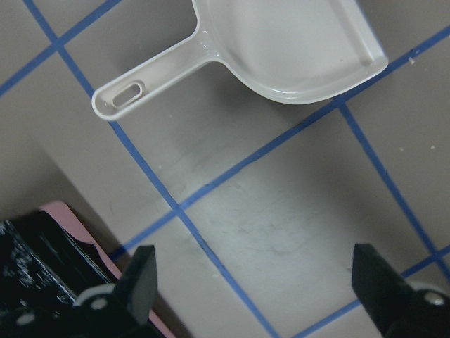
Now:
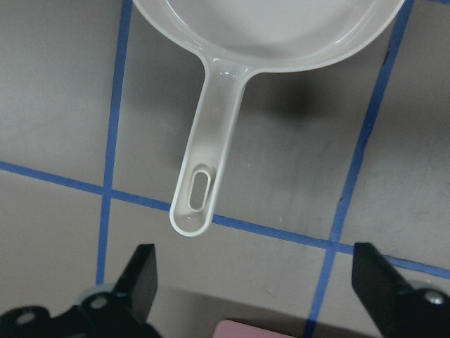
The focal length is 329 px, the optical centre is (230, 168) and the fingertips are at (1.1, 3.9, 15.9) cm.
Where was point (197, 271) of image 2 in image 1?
[73, 153]
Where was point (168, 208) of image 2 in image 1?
[91, 94]
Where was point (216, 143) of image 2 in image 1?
[161, 78]
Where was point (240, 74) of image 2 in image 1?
[211, 54]
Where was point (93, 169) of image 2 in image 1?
[64, 21]
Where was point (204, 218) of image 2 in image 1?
[116, 113]
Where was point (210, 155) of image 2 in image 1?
[152, 82]
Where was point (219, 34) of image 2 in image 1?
[221, 21]
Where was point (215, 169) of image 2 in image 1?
[148, 93]
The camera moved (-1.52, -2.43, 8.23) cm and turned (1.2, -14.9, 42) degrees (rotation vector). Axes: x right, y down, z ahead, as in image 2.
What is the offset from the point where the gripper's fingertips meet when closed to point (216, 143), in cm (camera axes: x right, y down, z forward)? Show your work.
Same point in image 1: (161, 78)
Lens distortion: small
Corrected for the turn = (161, 78) rotated by (-1.2, 14.9, -42) degrees = (202, 125)
Disparity in y = 125 - 143 = -18 px
Pixels from centre = 125 - 168 = -43 px
Depth = (focal length * move down - pixels from centre * move ahead) / disparity = (329 * (-2.43) - (-43) * 8.23) / (-18) = (-799.47 - (-353.89)) / (-18) = -445.58 / (-18) = 24.8 cm
Right of the camera = (x - centre x) * depth / focal length = (216 - 230) * 24.8 / 329 = -1.1 cm
Down from the camera = (y - centre y) * depth / focal length = (143 - 168) * 24.8 / 329 = -1.9 cm
Offset = (right, down, depth) - fingertips = (-1.1, -1.9, 24.8) - (1.1, 3.9, 15.9) = (-2.2, -5.8, 8.9) cm
Between the fingers? no
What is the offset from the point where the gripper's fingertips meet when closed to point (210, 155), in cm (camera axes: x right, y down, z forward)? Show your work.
Same point in image 1: (152, 82)
Lens distortion: small
Corrected for the turn = (152, 82) rotated by (-1.2, 14.9, -42) degrees = (199, 134)
Disparity in y = 134 - 155 = -21 px
Pixels from centre = 134 - 168 = -34 px
Depth = (focal length * move down - pixels from centre * move ahead) / disparity = (329 * (-2.43) - (-34) * 8.23) / (-21) = (-799.47 - (-279.82)) / (-21) = -519.65 / (-21) = 24.7 cm
Right of the camera = (x - centre x) * depth / focal length = (210 - 230) * 24.7 / 329 = -1.5 cm
Down from the camera = (y - centre y) * depth / focal length = (155 - 168) * 24.7 / 329 = -1.0 cm
Offset = (right, down, depth) - fingertips = (-1.5, -1.0, 24.7) - (1.1, 3.9, 15.9) = (-2.6, -4.9, 8.8) cm
Between the fingers? no
